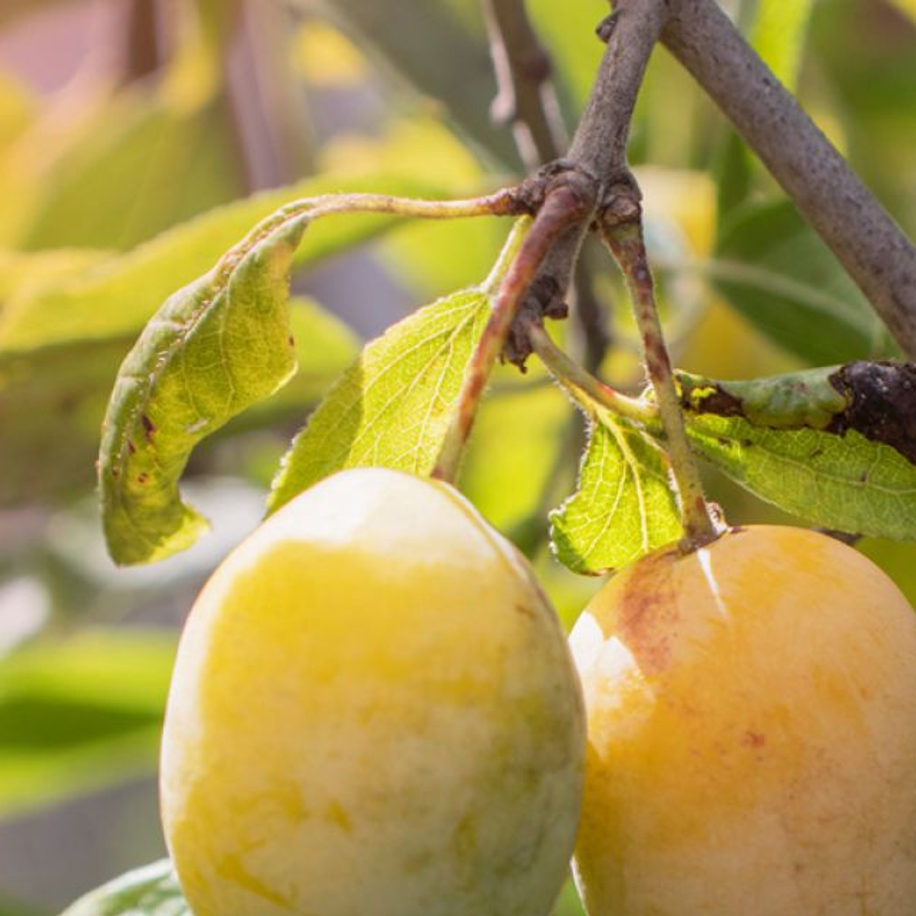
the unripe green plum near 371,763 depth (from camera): 192 mm
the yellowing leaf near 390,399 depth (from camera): 229 mm
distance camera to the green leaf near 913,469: 223 mm
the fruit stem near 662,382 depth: 217 mm
